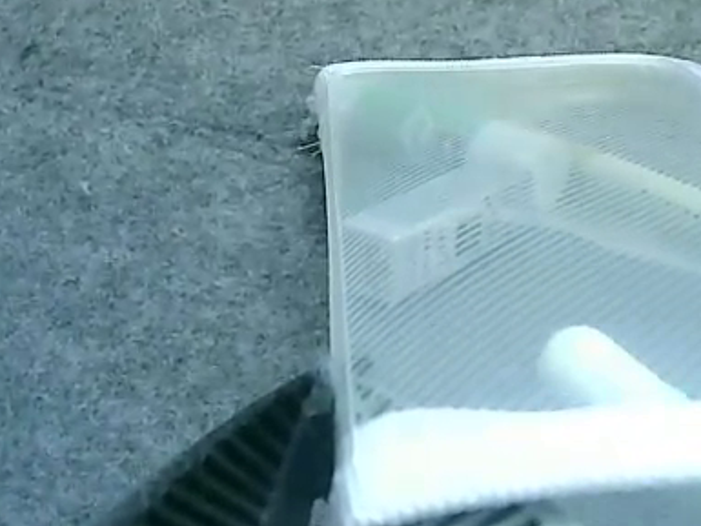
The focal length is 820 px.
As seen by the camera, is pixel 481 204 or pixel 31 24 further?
pixel 31 24

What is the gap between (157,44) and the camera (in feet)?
0.955

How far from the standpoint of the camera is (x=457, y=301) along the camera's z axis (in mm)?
253

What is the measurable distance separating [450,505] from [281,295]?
0.174 m

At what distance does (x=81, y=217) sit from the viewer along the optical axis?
28.0 centimetres

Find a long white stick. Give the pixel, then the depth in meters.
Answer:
(689, 199), 0.253 meters

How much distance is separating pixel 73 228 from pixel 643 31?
202 mm

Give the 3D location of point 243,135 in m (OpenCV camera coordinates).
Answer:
(-0.036, -0.043, 0.281)

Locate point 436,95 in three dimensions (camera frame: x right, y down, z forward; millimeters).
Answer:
(28, -55, 270)

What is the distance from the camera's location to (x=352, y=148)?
26.8cm

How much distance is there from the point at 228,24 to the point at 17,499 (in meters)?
0.172

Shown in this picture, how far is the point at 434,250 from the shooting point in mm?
256

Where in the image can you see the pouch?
[412, 350]

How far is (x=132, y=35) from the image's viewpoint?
29.3 cm

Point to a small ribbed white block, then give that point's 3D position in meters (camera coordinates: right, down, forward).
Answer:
(412, 237), at (0.019, -0.008, 0.257)

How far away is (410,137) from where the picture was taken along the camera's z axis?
266 mm

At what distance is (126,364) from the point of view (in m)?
0.268

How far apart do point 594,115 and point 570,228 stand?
3.9 cm
